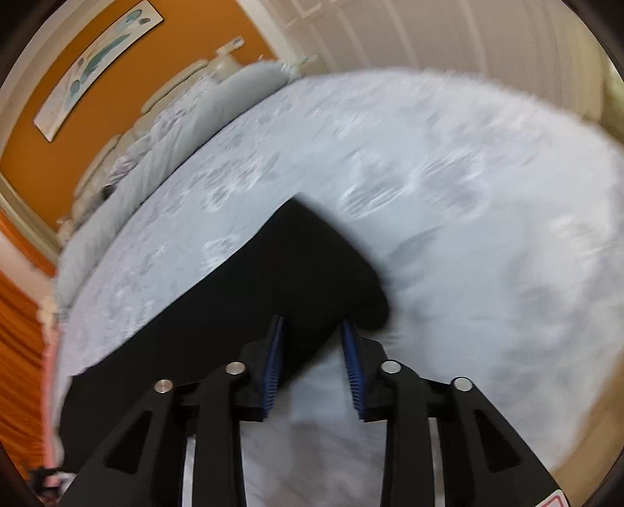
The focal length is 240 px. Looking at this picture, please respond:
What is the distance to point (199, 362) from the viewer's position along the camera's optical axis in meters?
0.17

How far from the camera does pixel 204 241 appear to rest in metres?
0.28

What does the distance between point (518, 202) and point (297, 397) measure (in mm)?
193

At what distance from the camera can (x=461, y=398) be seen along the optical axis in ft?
0.19

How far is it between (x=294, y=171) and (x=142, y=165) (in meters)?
0.87

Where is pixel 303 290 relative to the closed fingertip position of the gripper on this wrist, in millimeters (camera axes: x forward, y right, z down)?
(24, -8, -19)

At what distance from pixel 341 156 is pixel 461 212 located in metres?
0.15

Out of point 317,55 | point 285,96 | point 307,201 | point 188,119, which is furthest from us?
point 317,55

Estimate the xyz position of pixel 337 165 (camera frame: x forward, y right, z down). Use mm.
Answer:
(234, 25, -100)

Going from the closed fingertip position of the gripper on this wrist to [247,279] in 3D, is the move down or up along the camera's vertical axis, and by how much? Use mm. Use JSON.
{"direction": "up", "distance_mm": 22}

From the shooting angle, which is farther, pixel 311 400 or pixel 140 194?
pixel 140 194

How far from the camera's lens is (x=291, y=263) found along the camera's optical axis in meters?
0.17

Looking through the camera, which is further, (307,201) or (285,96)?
(285,96)

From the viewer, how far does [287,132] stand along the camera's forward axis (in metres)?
0.36

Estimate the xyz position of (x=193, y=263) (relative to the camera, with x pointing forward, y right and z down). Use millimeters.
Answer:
(264, -144, 1)

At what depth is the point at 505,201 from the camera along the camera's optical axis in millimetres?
125

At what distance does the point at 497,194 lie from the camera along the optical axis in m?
0.13

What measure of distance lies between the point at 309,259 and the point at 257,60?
209.3 cm

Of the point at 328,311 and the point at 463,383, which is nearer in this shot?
the point at 463,383

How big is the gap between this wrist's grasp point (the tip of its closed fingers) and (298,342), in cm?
1.5

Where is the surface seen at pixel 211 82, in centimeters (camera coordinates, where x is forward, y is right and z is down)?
(113.8, -66.2, -116.5)

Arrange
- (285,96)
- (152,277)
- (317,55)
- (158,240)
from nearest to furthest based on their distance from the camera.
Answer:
(152,277) < (158,240) < (285,96) < (317,55)

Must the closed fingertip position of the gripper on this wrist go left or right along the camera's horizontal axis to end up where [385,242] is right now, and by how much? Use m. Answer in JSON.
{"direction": "right", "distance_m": 0.047}

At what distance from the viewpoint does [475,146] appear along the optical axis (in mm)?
162

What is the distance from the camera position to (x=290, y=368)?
0.437 feet

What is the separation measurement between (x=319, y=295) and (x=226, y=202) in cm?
23.1

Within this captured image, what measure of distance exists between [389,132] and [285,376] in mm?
251
